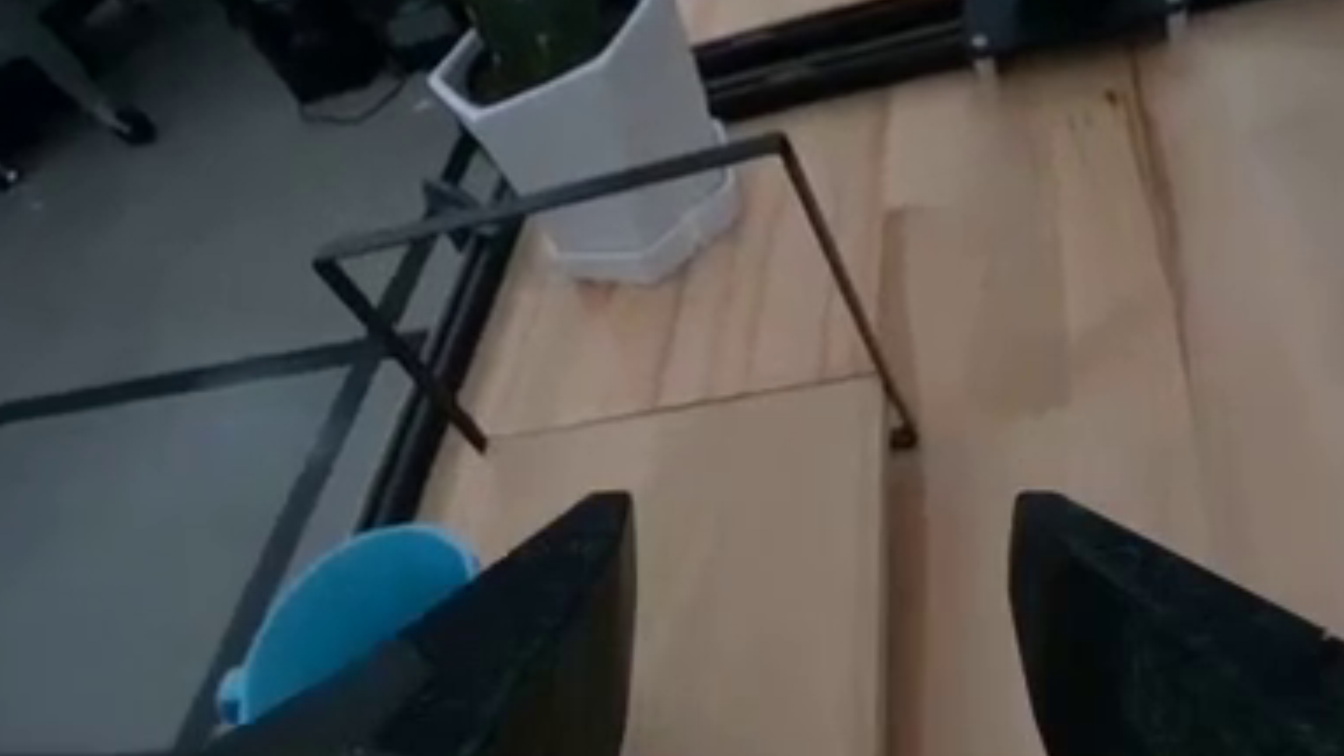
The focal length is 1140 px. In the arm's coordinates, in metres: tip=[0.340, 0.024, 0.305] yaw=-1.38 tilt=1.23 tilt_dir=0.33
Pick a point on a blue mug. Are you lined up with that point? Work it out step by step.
Blue mug: pixel (400, 568)
Spot straight below the gripper: below the image
Offset right in the image ≈ -0.199 m
Offset up in the image ≈ 0.177 m
Image right, in the arm's axes = (cos(yaw), sin(yaw)) = (cos(-1.38), sin(-1.38)) = (0.190, -0.982)
Image up, in the arm's axes = (-sin(yaw), cos(yaw)) = (0.982, 0.190)
Move = offset right · image right + offset up · image up = -0.199 · (0.190, -0.982) + 0.177 · (0.982, 0.190) = (0.136, 0.229) m
Goal = tip + move = (0.340, 0.024) + (0.136, 0.229) = (0.476, 0.253) m
Length of the move = √(0.136² + 0.229²) = 0.266 m
Lined up (within 0.02 m)? 0.266 ≥ 0.02, so no
